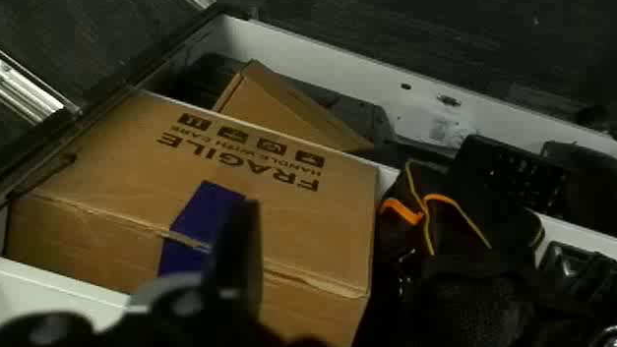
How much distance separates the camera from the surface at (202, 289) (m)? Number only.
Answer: 0.116
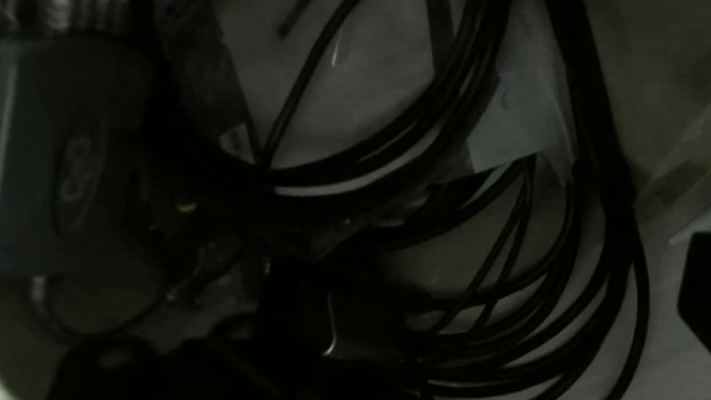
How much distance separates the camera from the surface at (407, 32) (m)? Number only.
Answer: 0.288
